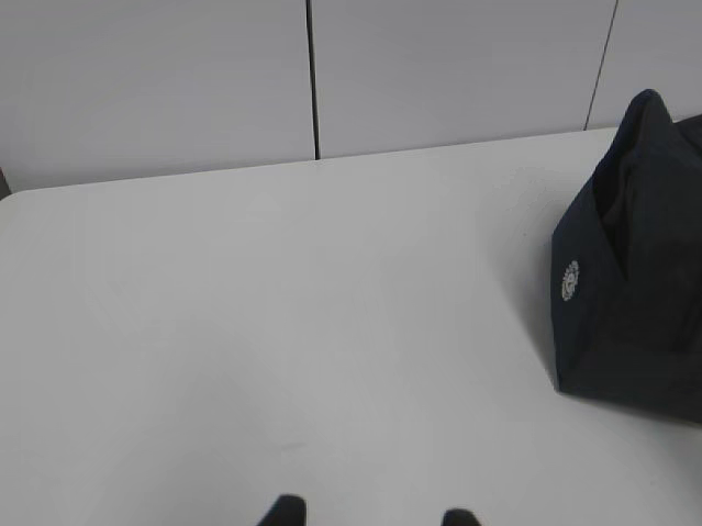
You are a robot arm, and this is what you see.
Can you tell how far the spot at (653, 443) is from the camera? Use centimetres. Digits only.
39.5

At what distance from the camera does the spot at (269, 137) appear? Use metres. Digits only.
0.674

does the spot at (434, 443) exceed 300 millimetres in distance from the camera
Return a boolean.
True

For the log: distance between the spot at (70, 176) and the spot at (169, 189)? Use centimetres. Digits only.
13.4

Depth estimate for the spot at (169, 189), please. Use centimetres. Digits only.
62.7

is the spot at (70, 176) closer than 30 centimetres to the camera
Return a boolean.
False

